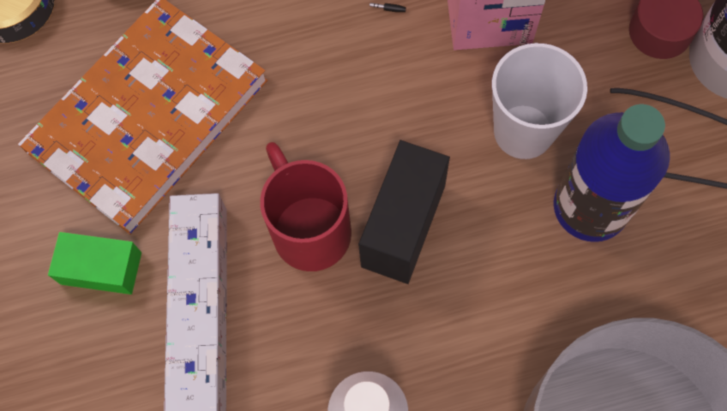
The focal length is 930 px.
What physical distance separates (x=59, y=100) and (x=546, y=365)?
0.485 meters

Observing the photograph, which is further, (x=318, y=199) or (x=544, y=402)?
(x=318, y=199)

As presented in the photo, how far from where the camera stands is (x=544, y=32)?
86.3cm

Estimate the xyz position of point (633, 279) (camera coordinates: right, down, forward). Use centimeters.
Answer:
(22.8, 6.3, 78.3)

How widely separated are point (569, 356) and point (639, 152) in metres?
0.177

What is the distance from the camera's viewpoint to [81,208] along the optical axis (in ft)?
2.681

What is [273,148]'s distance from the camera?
2.467ft

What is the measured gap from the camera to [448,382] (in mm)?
759

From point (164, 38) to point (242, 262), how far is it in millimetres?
223

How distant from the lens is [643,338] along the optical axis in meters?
0.722

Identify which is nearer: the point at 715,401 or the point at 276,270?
the point at 715,401

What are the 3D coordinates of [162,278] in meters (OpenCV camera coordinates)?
(-0.172, 0.063, 0.794)

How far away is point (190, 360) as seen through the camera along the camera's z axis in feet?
2.383

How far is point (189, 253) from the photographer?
755 mm

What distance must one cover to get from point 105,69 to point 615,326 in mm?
496

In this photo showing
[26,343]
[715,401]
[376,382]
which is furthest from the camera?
[26,343]

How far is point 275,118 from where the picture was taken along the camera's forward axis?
84.1cm
